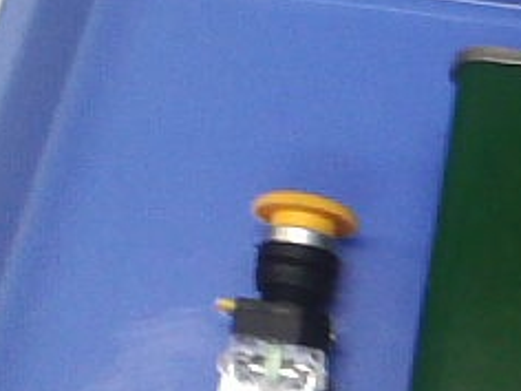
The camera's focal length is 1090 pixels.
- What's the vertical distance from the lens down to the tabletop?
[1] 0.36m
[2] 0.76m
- [1]
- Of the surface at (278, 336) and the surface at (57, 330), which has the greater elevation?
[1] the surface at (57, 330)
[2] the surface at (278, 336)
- [2]
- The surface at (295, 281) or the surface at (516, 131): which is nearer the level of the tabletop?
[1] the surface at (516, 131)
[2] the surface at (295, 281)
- [2]
